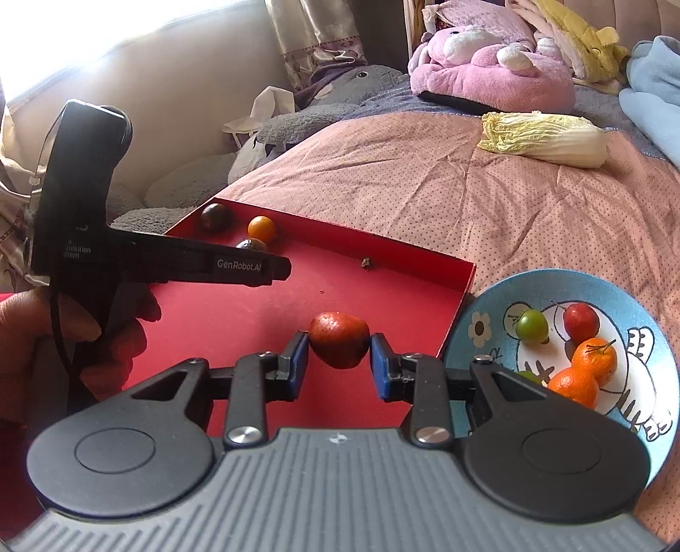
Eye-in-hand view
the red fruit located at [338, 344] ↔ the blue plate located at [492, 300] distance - 16 centimeters
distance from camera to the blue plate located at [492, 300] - 23 centimeters
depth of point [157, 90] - 98 centimeters
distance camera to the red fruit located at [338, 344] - 13 centimeters
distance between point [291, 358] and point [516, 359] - 19 centimeters
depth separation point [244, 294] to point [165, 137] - 79 centimeters
